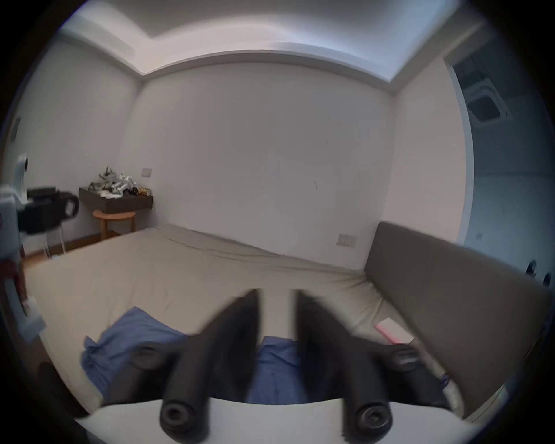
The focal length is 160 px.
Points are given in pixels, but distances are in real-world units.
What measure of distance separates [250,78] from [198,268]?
1722 mm

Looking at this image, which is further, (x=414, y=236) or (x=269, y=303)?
(x=414, y=236)

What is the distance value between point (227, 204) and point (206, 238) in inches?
13.90

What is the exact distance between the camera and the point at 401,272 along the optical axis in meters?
0.83

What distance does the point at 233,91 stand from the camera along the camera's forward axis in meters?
1.22

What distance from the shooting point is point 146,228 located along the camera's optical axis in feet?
4.93

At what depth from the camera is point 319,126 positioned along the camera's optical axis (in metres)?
1.24

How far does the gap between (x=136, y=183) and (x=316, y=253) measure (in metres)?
2.13

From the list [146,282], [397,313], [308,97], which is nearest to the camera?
[146,282]

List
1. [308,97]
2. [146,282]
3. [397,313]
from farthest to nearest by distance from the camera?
[308,97] > [397,313] > [146,282]

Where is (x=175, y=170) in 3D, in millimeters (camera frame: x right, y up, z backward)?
(-1026, 521, -1380)

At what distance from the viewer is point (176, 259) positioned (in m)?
0.88

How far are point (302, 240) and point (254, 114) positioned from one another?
1197 mm

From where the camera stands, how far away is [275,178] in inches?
52.45

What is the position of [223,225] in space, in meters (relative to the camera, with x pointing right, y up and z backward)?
(-0.486, -0.030, -1.423)

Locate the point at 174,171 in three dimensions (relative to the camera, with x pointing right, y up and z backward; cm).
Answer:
(-102.9, 50.7, -138.2)

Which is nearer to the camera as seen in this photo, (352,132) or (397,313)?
(397,313)

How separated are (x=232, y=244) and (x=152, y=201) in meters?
1.07

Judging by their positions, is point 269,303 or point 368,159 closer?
point 269,303

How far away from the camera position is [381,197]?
1288 mm

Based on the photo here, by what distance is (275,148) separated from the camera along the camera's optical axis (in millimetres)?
1295

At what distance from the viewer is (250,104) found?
1.24m

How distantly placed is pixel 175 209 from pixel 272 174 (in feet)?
3.37
